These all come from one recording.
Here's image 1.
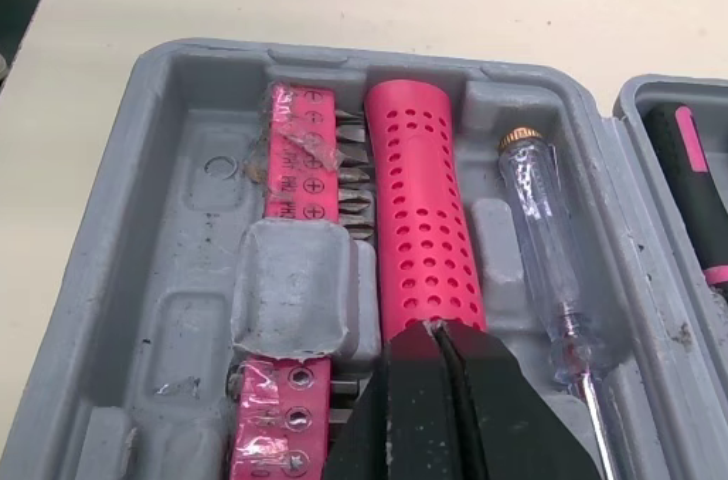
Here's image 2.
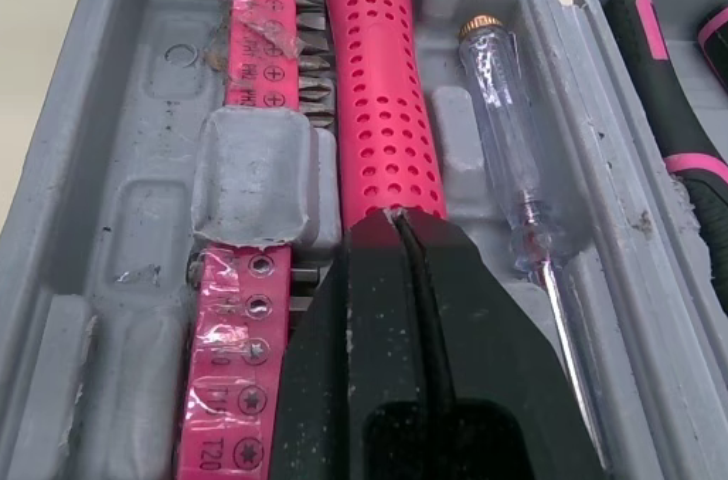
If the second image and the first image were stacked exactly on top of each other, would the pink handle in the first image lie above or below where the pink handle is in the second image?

below

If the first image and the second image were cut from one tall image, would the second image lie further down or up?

down

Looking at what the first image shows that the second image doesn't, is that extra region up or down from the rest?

up

